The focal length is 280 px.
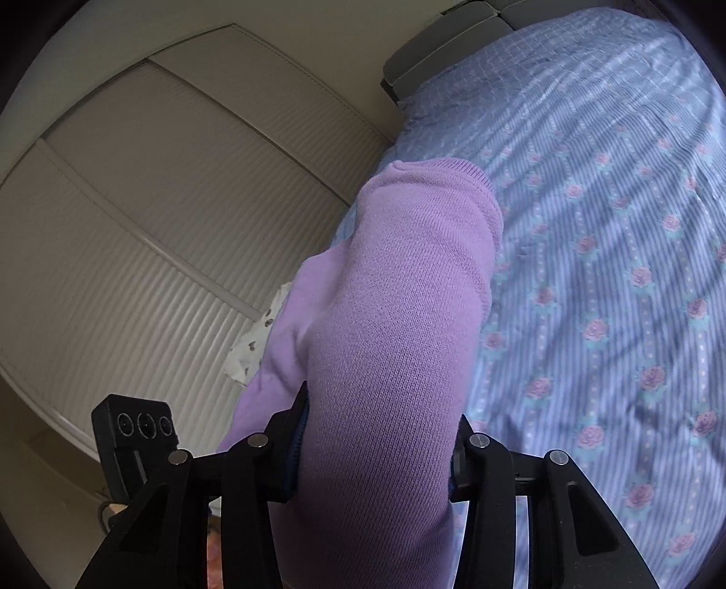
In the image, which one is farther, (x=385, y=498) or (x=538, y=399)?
(x=538, y=399)

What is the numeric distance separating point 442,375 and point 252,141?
170.4 centimetres

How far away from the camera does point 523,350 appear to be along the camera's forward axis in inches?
8.12

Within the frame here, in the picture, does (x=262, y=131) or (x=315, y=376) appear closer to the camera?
(x=315, y=376)

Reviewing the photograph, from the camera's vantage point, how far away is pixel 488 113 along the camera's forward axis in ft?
1.672

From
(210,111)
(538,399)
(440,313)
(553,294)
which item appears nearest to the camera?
(440,313)

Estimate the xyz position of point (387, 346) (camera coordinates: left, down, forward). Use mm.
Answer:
(-6, 10, 82)

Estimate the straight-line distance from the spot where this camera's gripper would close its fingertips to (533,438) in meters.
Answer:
0.133

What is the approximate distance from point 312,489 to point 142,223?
1350 millimetres

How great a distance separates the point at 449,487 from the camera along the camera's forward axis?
0.219 feet

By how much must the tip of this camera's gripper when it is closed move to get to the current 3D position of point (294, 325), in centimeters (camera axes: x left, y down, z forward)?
(3.7, -2.9, 0.7)

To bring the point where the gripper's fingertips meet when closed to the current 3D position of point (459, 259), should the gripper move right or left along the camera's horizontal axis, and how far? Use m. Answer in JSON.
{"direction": "right", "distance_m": 0.032}

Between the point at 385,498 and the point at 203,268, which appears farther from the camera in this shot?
the point at 203,268

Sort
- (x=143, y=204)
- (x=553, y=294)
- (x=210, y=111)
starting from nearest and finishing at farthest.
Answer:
1. (x=553, y=294)
2. (x=143, y=204)
3. (x=210, y=111)

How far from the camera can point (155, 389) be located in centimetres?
86.6

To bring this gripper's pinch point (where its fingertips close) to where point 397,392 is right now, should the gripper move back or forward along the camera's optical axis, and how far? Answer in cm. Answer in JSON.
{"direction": "back", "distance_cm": 5.4}

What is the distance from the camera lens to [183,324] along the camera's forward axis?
990mm

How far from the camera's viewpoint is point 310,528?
0.067 m

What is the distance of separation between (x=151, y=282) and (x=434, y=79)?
1730 mm

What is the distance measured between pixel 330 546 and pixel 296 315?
0.353 feet

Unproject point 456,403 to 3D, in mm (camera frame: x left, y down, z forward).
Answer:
(-27, 28, 78)

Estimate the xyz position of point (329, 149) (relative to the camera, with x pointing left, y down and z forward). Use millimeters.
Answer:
(252, -1078, 1619)

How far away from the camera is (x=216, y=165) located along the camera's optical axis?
3.756 feet

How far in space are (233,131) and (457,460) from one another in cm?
174.5

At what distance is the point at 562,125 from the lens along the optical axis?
28.1cm

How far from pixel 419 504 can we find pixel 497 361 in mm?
189

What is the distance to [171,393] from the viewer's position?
0.910 m
